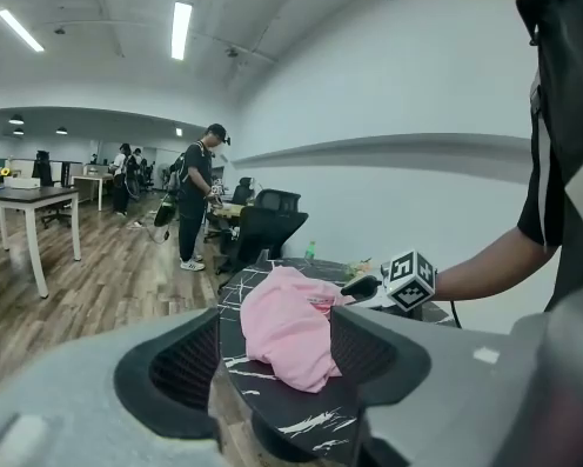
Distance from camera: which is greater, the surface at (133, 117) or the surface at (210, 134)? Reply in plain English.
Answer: The more distant is the surface at (133, 117).
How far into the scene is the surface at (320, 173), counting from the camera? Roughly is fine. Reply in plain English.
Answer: Roughly 162 cm from the viewpoint.
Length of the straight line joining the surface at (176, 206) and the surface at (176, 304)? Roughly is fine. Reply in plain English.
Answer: Just about 105 cm.
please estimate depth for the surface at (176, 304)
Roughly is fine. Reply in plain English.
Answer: Maybe 122 cm.
